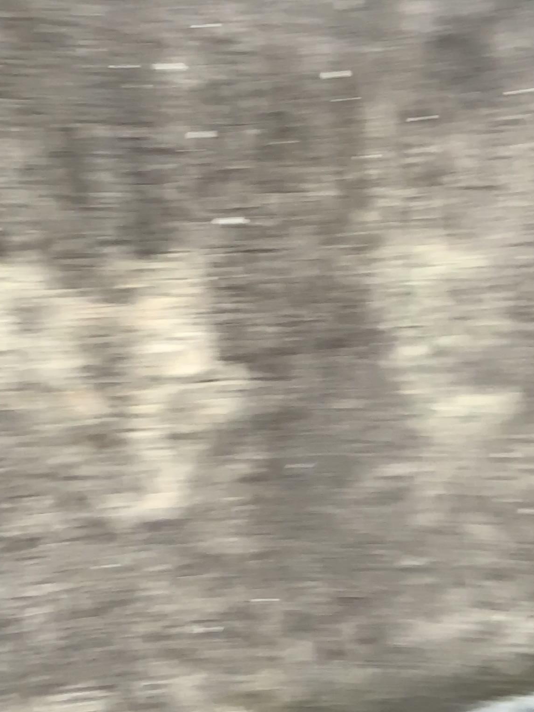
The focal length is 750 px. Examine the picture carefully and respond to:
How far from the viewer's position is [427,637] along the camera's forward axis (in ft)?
7.98

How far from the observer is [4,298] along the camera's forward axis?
1.97 meters

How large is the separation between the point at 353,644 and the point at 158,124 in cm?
167

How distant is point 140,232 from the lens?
212 cm

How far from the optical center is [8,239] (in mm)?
1982

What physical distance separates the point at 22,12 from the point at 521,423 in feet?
6.58

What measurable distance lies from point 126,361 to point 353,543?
91cm

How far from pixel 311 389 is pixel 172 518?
0.57 m

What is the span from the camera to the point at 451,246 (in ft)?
8.27

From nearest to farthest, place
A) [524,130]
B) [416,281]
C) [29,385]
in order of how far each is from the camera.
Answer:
[29,385] → [416,281] → [524,130]

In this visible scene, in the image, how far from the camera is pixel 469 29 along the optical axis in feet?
8.45

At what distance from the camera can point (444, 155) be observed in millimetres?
2526

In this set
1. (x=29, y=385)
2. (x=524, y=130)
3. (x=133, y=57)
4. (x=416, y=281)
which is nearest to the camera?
(x=29, y=385)

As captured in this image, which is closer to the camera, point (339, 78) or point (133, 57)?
point (133, 57)

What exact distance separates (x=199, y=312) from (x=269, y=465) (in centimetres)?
50

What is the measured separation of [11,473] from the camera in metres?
1.96

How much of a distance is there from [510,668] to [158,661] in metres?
1.28

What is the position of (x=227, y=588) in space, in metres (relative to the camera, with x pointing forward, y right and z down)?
(2.17, -0.11, 0.68)

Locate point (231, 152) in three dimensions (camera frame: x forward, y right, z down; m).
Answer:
(2.23, -0.10, -0.60)

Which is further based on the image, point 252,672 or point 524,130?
point 524,130

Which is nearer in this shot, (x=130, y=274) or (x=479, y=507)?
(x=130, y=274)

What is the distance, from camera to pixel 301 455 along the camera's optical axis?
2.28 meters

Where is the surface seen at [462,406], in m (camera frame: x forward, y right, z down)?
(2.51, 0.66, 0.17)
